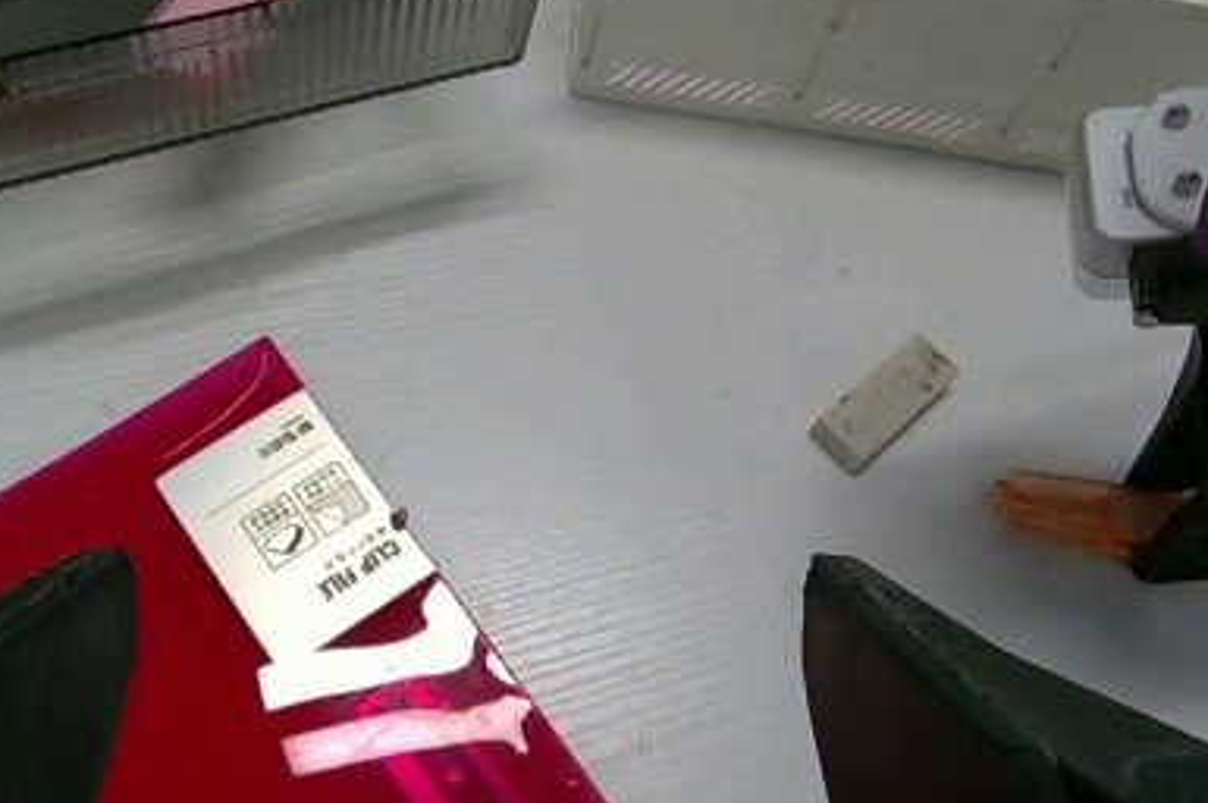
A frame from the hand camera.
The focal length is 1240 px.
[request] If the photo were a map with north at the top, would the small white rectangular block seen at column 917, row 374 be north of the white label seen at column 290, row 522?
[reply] yes
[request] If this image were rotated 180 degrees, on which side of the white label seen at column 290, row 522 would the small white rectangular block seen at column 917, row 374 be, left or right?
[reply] left
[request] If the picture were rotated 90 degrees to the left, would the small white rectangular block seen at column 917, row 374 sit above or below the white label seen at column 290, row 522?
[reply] above
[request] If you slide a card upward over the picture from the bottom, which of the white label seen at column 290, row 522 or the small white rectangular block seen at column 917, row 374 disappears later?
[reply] the small white rectangular block
